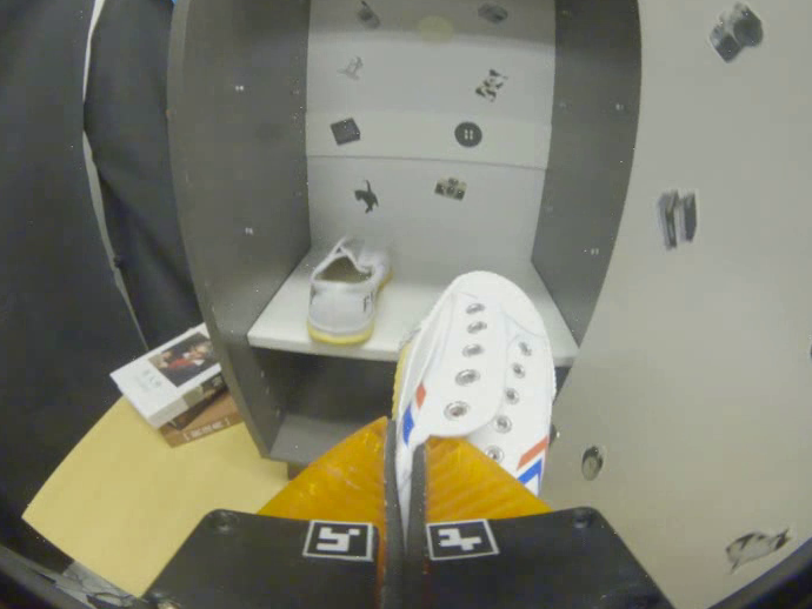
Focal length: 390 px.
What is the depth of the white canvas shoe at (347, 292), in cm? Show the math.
Actual span ≈ 6.7 cm
Endpoints: (310, 281), (377, 301)
Span in pixels = √((377 - 310)² + (301 - 281)²) = 70 px
Distance = focal length × actual span / span in pixels = 390 × 6.7 / 70 = 37.3 cm
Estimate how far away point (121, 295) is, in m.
0.90
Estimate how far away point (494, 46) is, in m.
0.42
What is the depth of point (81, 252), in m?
0.76
